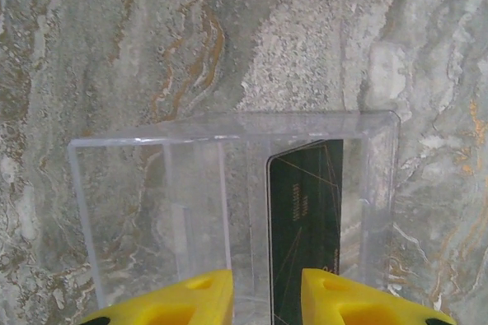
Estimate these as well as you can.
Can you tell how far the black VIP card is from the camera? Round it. 12 cm
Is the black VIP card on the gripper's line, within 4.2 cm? yep
